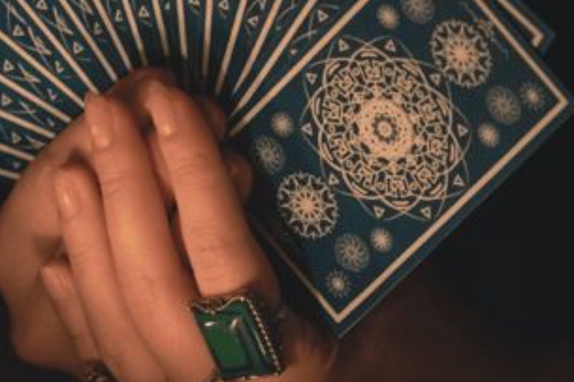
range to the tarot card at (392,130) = 0.322 m.
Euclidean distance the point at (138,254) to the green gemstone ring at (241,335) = 0.046 m.
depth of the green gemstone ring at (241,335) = 0.319 m.
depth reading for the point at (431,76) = 0.313 m.
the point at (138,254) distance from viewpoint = 0.339 m.
